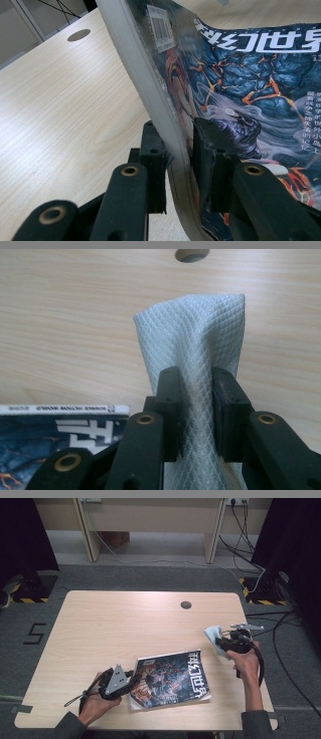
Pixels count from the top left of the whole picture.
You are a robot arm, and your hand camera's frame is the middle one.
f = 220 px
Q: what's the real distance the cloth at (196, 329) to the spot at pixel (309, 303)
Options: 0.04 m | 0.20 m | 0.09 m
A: 0.20 m
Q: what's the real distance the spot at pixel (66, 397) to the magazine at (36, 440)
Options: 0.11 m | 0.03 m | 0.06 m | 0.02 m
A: 0.06 m
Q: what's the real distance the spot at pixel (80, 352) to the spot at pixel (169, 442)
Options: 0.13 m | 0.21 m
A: 0.21 m
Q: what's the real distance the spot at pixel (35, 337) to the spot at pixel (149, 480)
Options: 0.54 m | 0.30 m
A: 0.30 m
